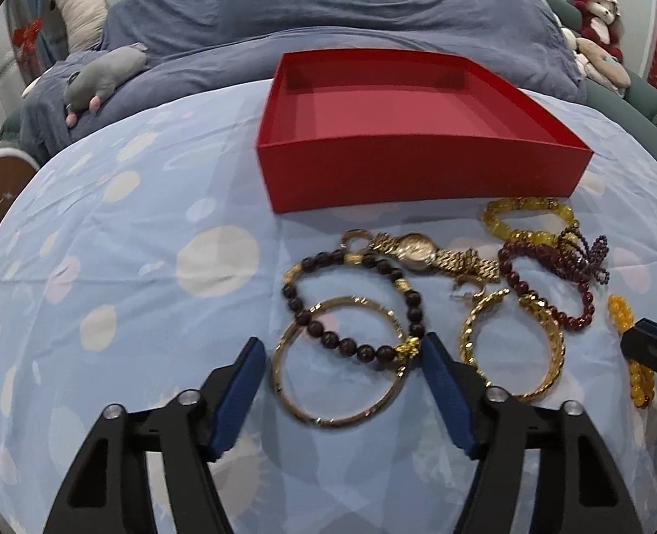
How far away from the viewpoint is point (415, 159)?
14.6 cm

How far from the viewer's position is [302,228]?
16.5cm

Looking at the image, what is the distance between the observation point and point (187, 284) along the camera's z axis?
147 millimetres

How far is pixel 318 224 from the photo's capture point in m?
0.166

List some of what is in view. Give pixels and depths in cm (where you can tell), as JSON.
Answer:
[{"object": "gold chain bracelet", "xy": [557, 348]}, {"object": "dark bead bracelet", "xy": [294, 306]}, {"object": "plain gold bangle", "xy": [336, 420]}, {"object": "gold watch", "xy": [418, 252], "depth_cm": 14.5}, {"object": "rumpled blue duvet", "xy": [387, 17]}, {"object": "red open box", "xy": [414, 179], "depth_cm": 15.9}]

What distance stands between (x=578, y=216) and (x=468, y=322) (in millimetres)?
155

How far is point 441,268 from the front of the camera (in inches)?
5.55

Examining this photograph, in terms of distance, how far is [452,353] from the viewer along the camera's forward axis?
116mm

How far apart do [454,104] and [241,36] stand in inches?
42.13

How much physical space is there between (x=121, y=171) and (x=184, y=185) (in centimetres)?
11.7

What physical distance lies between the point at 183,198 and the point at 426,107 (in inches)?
10.10

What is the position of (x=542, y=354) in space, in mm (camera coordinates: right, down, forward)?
(106, 44, 108)

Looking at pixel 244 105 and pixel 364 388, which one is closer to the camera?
pixel 364 388

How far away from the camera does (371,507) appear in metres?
0.081

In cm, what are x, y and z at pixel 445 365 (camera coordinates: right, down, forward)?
(4.0, 3.4, 8.9)

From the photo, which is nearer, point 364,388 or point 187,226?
point 364,388

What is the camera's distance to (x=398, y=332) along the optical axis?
124 mm

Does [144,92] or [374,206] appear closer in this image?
[374,206]
